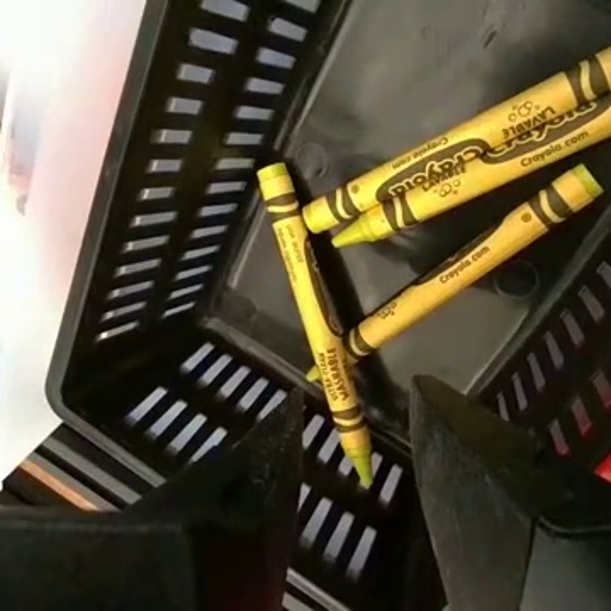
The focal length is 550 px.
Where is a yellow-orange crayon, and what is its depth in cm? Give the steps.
Location: (275, 180)
Edges: (270, 165), (370, 482)
Apparent span = √((370 - 270)² + (482 - 165)²) = 332 px
Real span ≈ 9.1 cm
Distance = focal length × real span / apparent span = 550 × 9.1 / 332 = 15.1 cm
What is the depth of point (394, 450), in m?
0.165
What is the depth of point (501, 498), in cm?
6.7
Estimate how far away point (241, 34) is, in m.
0.115
